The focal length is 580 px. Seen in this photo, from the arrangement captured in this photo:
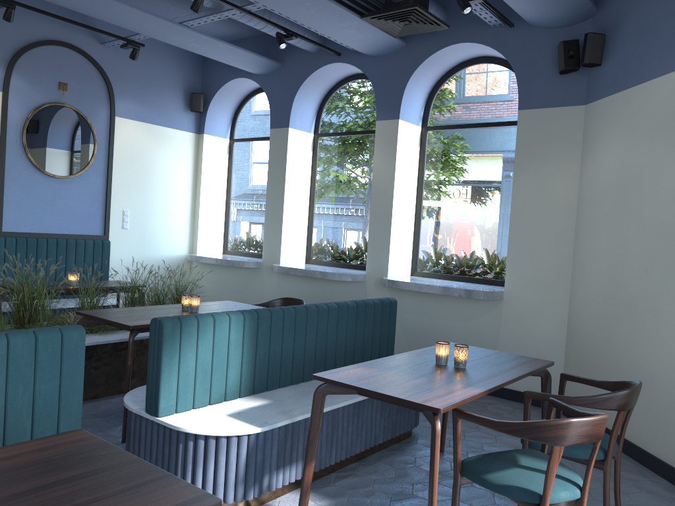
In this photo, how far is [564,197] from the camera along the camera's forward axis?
514 cm

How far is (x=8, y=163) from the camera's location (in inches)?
248

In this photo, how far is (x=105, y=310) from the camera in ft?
14.1

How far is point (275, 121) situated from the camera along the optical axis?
7316mm

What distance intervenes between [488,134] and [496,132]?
10 cm

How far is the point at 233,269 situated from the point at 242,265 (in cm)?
49

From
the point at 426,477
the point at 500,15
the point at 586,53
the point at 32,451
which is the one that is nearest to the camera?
the point at 32,451

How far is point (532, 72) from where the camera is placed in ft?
17.5

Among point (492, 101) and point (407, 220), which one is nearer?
point (492, 101)

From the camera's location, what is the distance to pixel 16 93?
629 centimetres

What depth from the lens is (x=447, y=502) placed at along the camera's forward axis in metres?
3.23

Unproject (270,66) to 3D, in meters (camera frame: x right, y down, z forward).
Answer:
(-0.82, -2.29, 7.20)

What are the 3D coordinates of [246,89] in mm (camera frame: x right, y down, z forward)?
(-1277, -2282, 8178)

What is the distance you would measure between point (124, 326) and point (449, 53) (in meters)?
4.21

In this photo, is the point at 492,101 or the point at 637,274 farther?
the point at 492,101

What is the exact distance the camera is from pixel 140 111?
7.47m

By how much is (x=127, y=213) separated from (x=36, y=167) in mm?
1243

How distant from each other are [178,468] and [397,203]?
4042mm

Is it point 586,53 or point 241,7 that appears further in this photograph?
point 241,7

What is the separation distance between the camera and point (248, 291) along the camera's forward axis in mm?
7573

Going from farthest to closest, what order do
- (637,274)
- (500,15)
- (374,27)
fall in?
(374,27)
(500,15)
(637,274)

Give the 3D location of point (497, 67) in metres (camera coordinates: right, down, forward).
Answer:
(1.66, -1.92, 6.06)

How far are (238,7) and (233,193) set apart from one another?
11.2 ft
